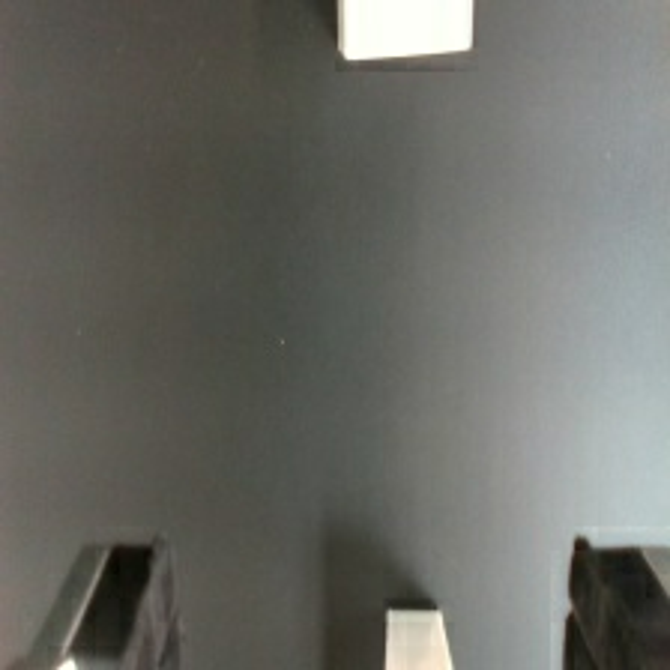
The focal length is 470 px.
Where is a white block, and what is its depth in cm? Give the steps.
Location: (369, 28)
Edge pixels: (339, 29), (471, 29)
Apparent size = 471 - 339 = 132 px
Physical size ≈ 3.2 cm
Depth = focal length × physical size / apparent size = 470 × 3.2 / 132 = 11.4 cm
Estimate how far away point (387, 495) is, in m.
0.172
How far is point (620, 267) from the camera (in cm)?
15.9
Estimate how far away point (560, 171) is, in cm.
15.3
